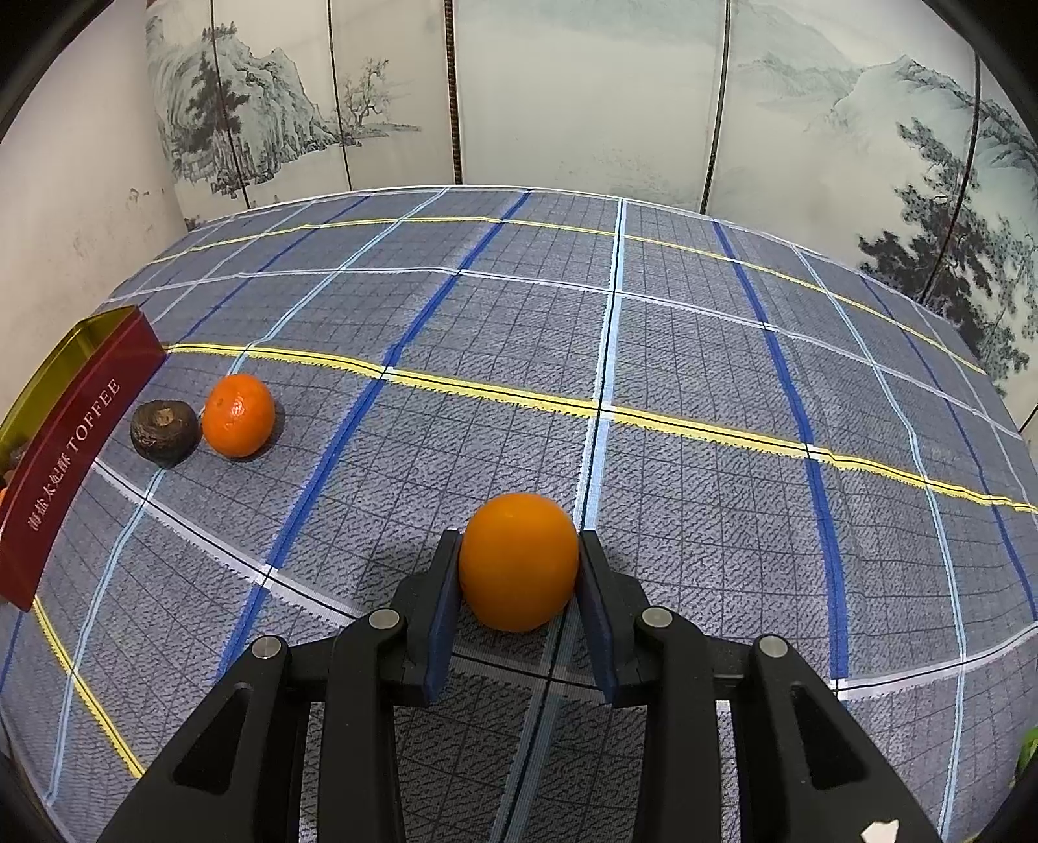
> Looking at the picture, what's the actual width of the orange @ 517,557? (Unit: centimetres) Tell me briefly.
3.1 cm
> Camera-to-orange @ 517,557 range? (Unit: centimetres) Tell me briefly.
Close to 9.6 cm.
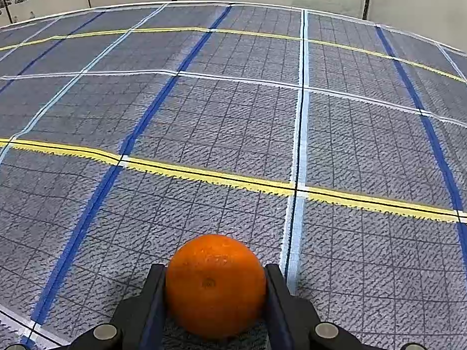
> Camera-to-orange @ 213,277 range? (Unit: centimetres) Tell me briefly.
Close to 9.9 cm.
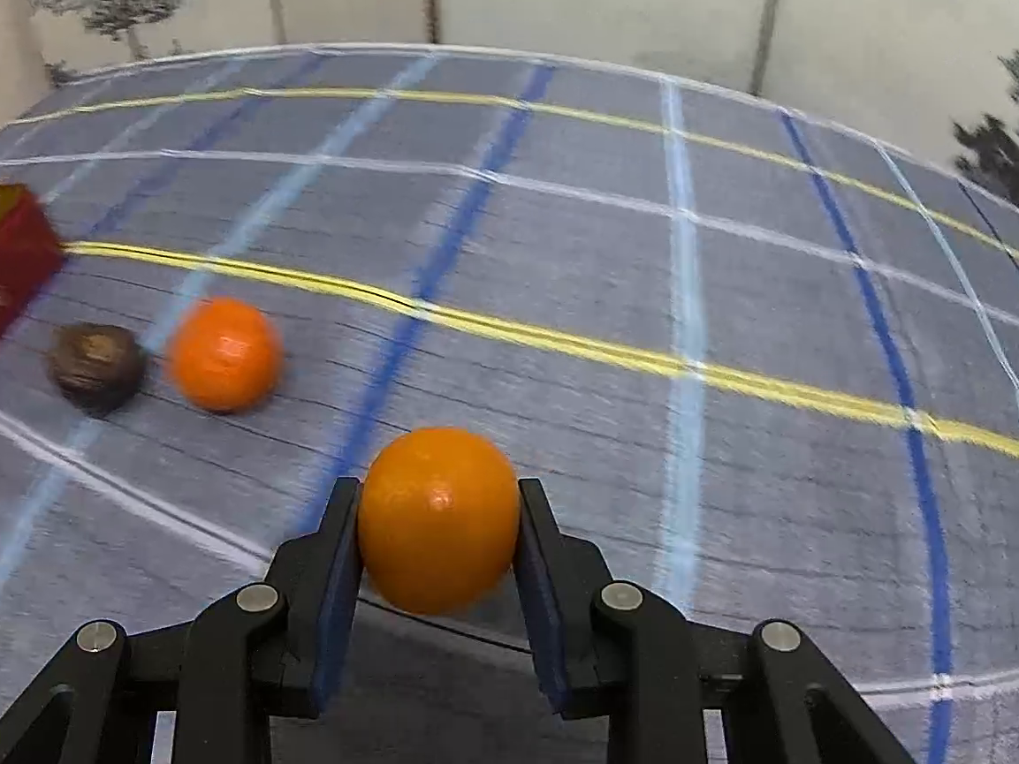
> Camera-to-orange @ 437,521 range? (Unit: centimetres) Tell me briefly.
Close to 9.5 cm.
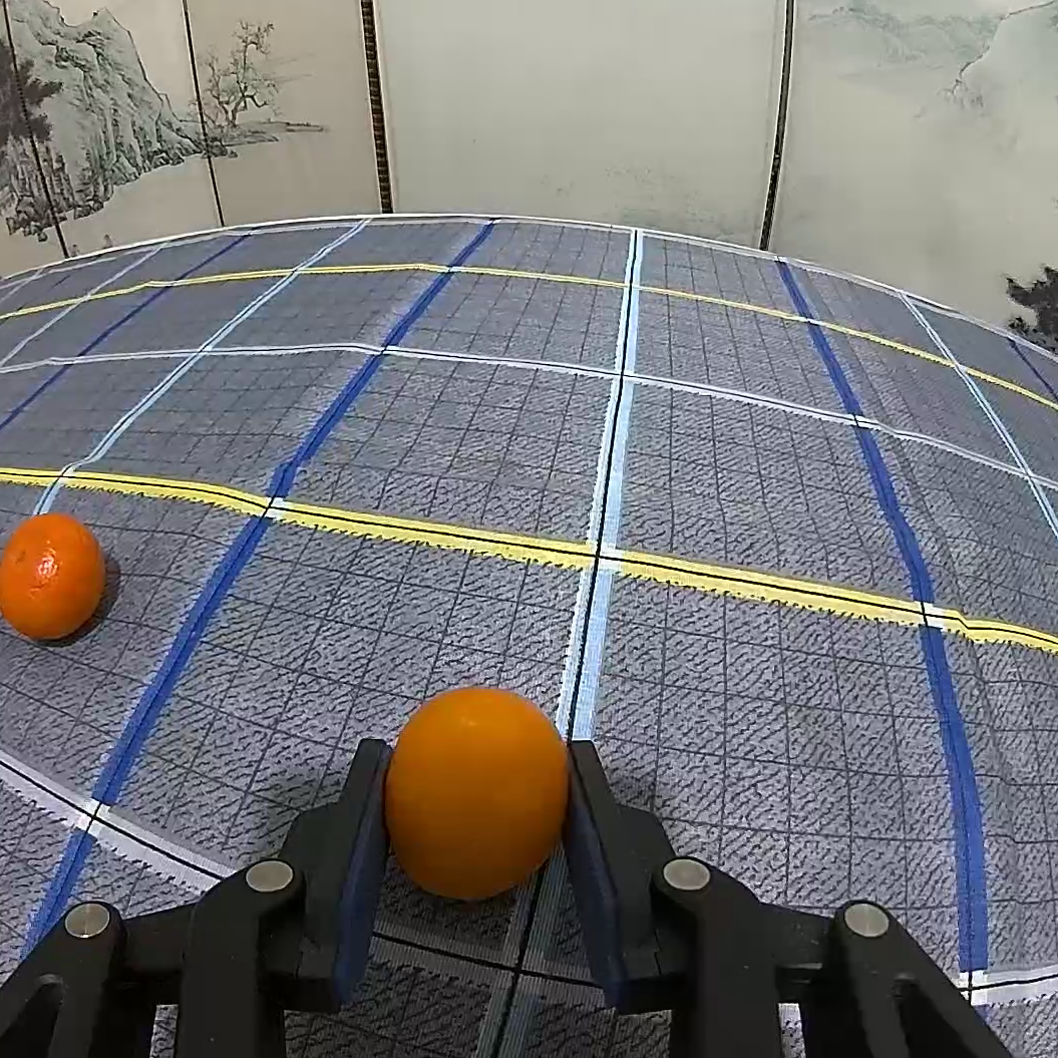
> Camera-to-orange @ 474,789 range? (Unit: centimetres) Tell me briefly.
Close to 9.6 cm.
